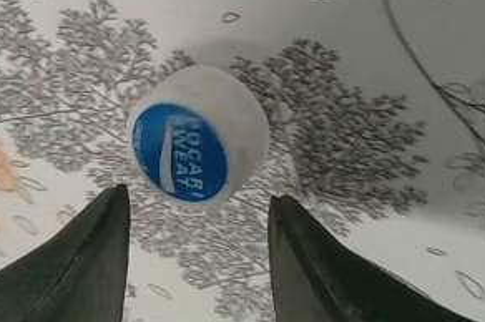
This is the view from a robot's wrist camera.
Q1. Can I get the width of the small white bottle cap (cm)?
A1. 3.0

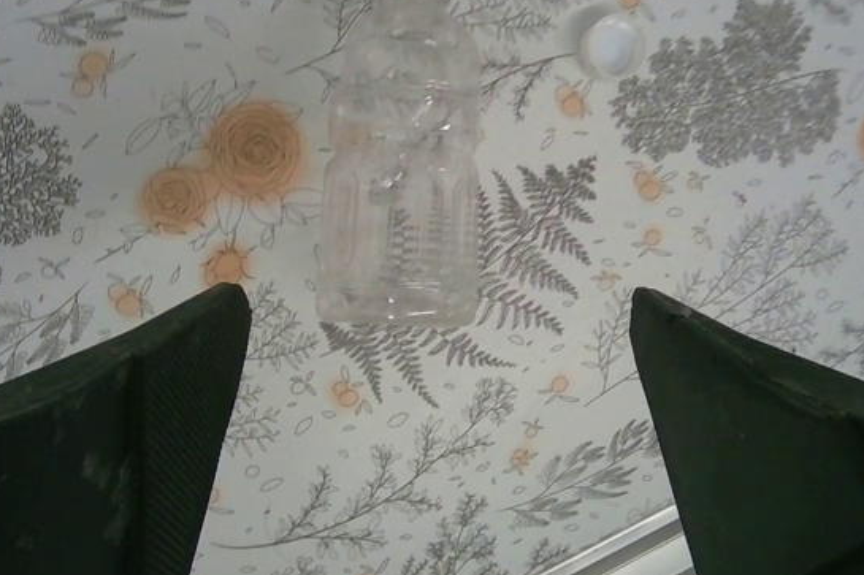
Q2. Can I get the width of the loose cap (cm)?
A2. 3.4

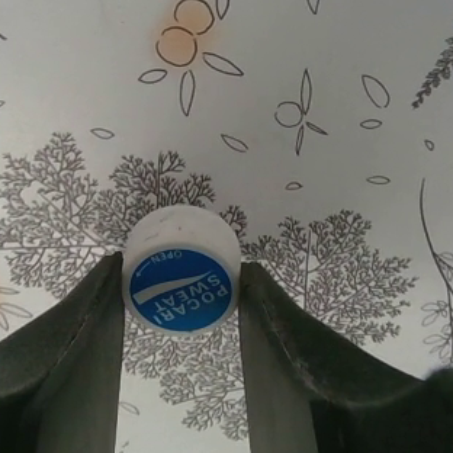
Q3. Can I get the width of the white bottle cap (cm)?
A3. 2.8

